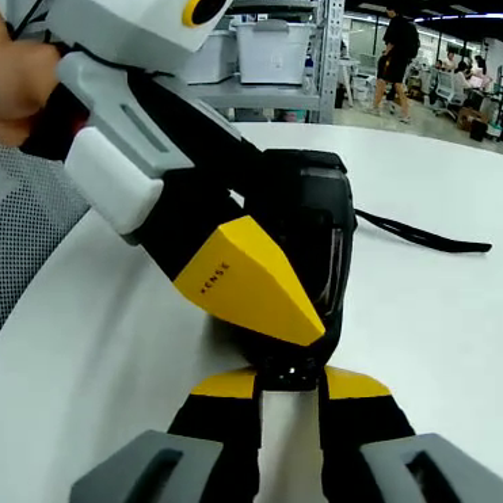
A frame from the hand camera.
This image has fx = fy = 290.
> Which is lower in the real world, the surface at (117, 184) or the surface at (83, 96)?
The surface at (117, 184).
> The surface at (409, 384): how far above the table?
Around 0mm.
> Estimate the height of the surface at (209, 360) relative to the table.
Around 0mm.
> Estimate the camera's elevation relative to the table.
Around 130mm.
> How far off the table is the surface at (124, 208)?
Around 96mm.
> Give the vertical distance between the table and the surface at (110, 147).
Around 109mm.
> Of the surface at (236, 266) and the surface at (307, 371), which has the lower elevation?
The surface at (307, 371).
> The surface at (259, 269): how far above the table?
Around 80mm.
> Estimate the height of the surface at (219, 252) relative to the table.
Around 85mm.
